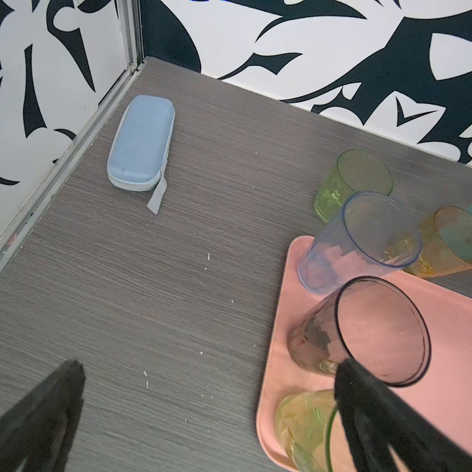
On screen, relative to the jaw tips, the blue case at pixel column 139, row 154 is higher.
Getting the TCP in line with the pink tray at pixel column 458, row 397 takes 327 mm right and 252 mm down.
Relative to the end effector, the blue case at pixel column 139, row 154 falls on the left.
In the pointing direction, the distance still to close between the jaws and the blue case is 343 mm.
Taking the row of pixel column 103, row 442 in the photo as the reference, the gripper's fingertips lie above it.
